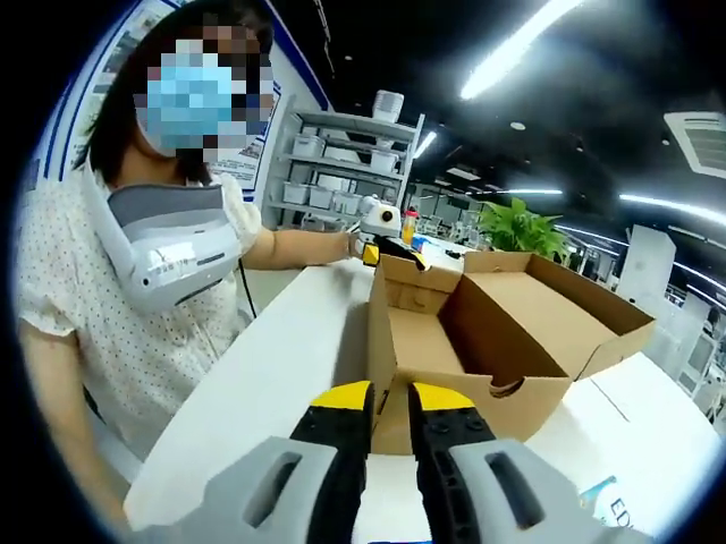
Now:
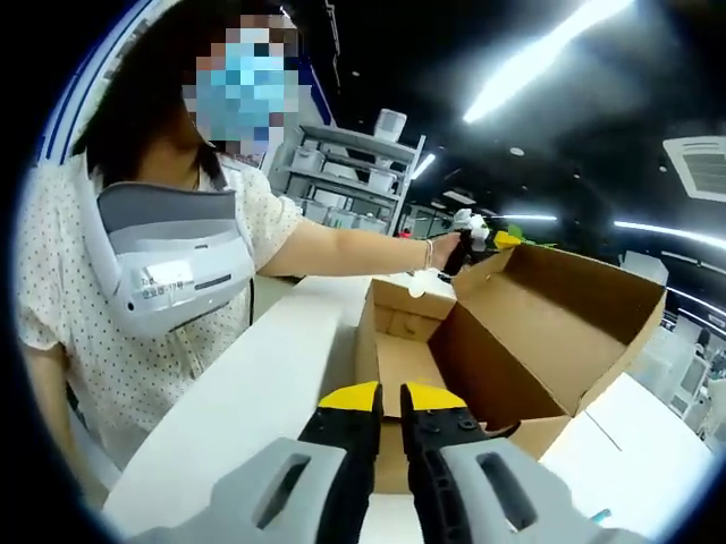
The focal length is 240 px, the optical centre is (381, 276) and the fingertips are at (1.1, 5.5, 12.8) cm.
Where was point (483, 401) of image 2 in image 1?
[490, 363]
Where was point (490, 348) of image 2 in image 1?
[497, 317]
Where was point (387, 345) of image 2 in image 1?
[399, 318]
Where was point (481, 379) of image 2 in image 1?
[488, 345]
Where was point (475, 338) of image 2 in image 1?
[482, 308]
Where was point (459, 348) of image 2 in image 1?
[467, 318]
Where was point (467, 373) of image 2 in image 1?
[475, 340]
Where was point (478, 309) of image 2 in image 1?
[483, 282]
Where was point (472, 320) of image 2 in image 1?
[478, 291]
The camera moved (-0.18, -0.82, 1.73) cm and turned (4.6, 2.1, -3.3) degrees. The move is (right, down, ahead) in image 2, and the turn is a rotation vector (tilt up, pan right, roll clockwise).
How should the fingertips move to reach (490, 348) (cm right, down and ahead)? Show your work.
Same point in image 1: (497, 317)
Lens distortion: too large to triangulate
Depth ~ 25.8 cm
Right of the camera ~ 13.1 cm
Down from the camera ~ 8.7 cm
From the fingertips = (right, down, depth) - fingertips = (13.1, 8.7, 25.8) - (1.1, 5.5, 12.8) = (12.0, 3.2, 13.0) cm
Between the fingers? no
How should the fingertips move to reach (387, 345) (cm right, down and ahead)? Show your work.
Same point in image 1: (399, 318)
Lens distortion: small
Without the rotation = (399, 318) rotated by (-4.6, -2.1, 3.3) degrees = (387, 339)
Parallax in y = 339 - 345 = -6 px, too small to triangulate
Depth ~ 37.2 cm
Right of the camera ~ 0.9 cm
Down from the camera ~ 11.0 cm
From the fingertips = (right, down, depth) - fingertips = (0.9, 11.0, 37.2) - (1.1, 5.5, 12.8) = (-0.2, 5.5, 24.4) cm
Between the fingers? no
